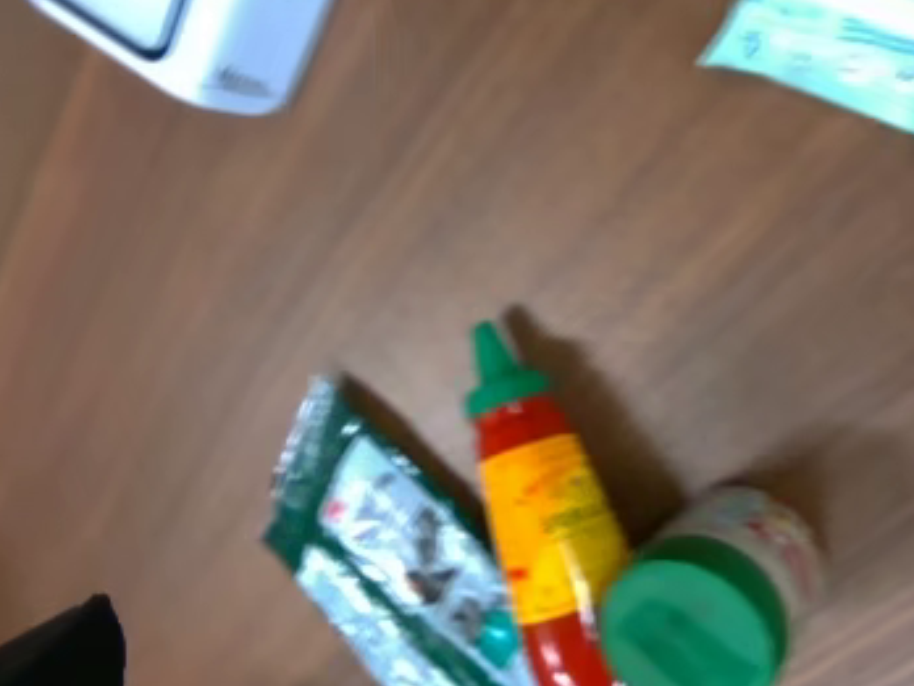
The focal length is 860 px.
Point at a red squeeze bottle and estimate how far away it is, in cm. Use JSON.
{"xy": [558, 537], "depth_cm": 35.7}
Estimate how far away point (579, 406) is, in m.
0.40
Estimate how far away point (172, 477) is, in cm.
56.8
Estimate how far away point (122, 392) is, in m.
0.58
